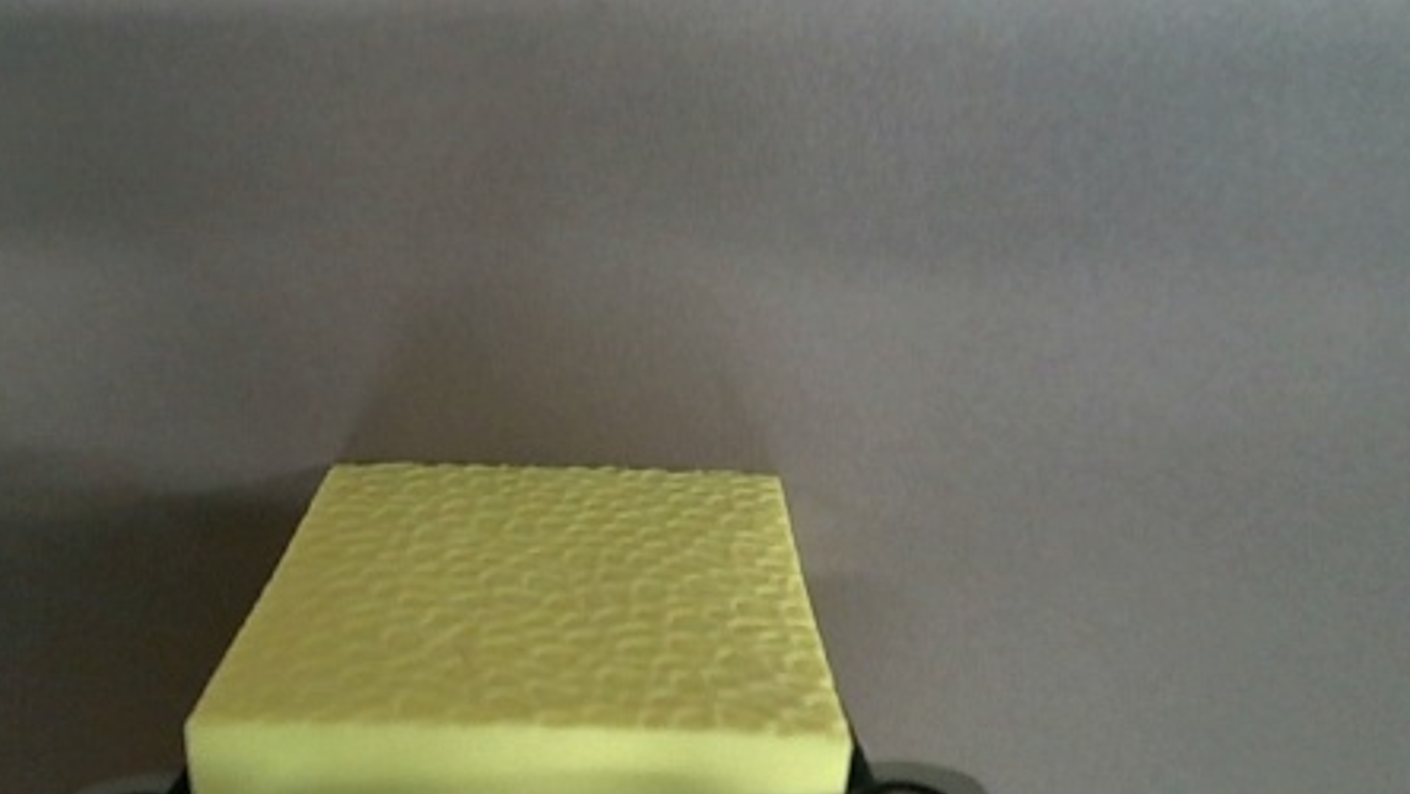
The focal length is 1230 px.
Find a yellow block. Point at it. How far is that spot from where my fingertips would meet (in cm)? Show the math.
Where the fingertips would meet: pixel (543, 693), depth ≈ 16.4 cm
Yellow block: pixel (522, 735), depth ≈ 10.4 cm
Ahead = object depth - fingertip depth = 10.4 - 16.4 = -6.0 cm
Right of the fingertips ≈ 0.2 cm
Down from the fingertips ≈ -1.8 cm
Distance = √(ahead² + right² + down²) = √((-6.0)² + 0.2² + (-1.8)²) = 6.3 cm
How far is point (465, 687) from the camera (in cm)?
11.0
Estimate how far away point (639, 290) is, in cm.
15.9
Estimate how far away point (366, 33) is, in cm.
15.2
